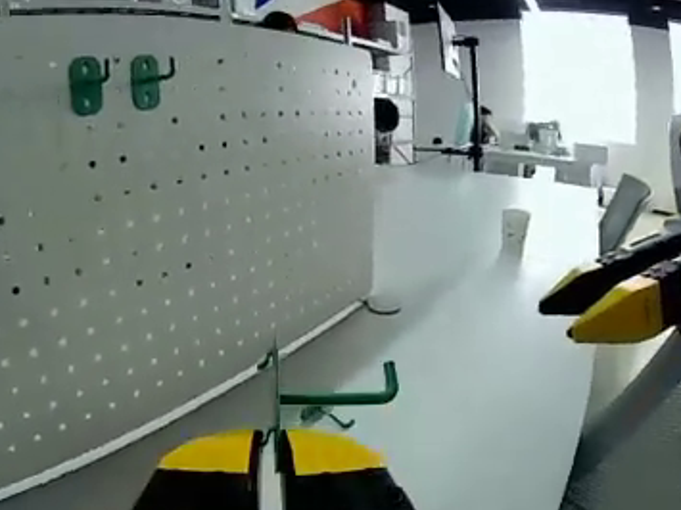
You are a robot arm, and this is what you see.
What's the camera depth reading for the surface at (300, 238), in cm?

Somewhere near 46.3 cm.

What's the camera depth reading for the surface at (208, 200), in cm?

Somewhere near 34.4 cm.

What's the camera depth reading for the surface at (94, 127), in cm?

Somewhere near 24.2 cm.

